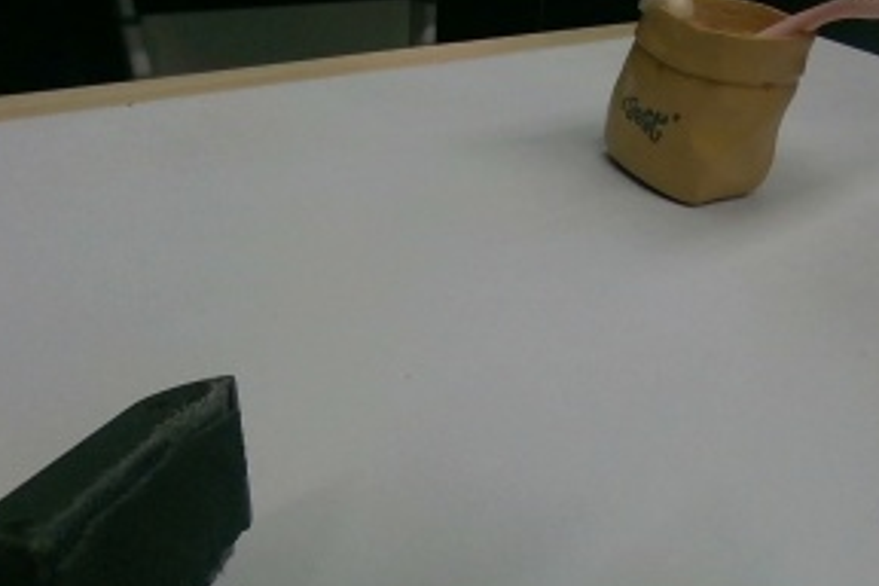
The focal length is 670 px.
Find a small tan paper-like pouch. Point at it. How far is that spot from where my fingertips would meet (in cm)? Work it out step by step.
Where the fingertips would meet: pixel (566, 401), depth ≈ 11.4 cm
Small tan paper-like pouch: pixel (706, 90), depth ≈ 28.2 cm
Forward = object depth - fingertip depth = 28.2 - 11.4 = 16.8 cm
Right of the fingertips ≈ 7.4 cm
Down from the fingertips ≈ -12.2 cm
Distance = √(forward² + right² + down²) = √(16.8² + 7.4² + (-12.2)²) = 22.0 cm
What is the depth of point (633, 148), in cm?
32.0
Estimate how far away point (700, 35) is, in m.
0.273
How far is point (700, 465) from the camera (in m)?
0.192
